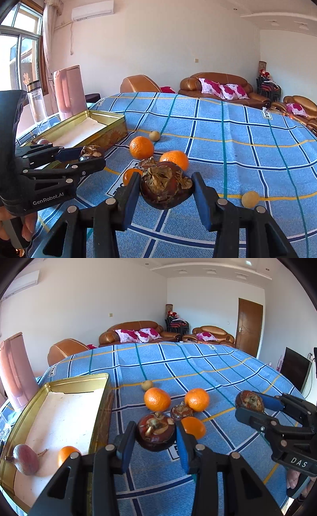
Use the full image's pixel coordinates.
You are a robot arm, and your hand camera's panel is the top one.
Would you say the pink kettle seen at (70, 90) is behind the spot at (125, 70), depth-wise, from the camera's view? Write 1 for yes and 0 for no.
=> 0
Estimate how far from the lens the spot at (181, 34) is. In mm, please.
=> 2286 millimetres
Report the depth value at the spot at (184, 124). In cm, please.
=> 36.7 centimetres
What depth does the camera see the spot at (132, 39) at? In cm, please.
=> 210.7 centimetres
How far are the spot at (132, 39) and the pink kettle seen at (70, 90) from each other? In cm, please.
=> 227.7 centimetres
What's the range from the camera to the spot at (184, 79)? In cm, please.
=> 263.4 centimetres
